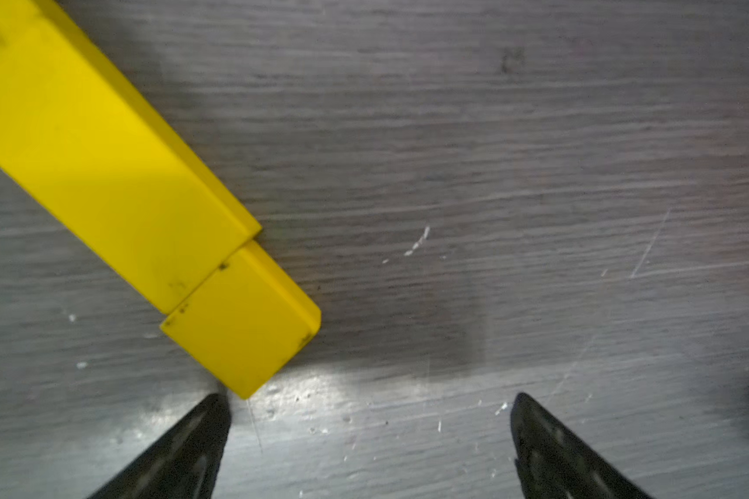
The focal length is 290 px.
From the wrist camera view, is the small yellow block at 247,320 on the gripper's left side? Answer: yes
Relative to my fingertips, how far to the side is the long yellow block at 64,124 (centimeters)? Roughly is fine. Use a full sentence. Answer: The horizontal offset in the image from the tool tip to the long yellow block at 64,124 is 7 cm to the left.
